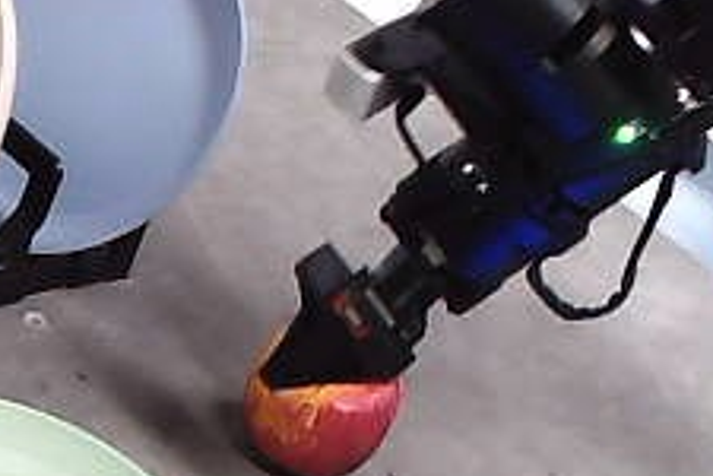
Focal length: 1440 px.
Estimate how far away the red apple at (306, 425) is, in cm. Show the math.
Real size ≈ 6.7 cm
Edges: (246, 420), (385, 433)
Apparent size = √((385 - 246)² + (433 - 420)²) = 140 px
Depth = focal length × real size / apparent size = 1440 × 6.7 / 140 = 68.9 cm
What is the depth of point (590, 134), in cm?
56.1
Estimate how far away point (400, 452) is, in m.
0.762
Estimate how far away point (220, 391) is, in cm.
73.9
